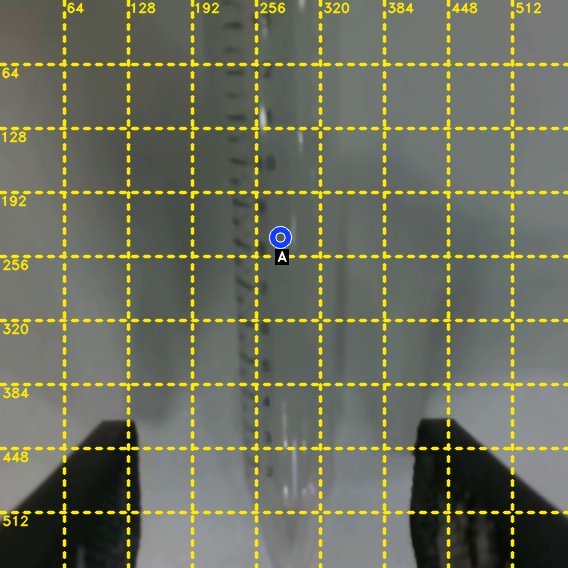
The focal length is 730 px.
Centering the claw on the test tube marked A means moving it three millimetres to the right and thirty-two millimetres up.
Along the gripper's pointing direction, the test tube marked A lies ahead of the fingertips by twenty-two millimetres.
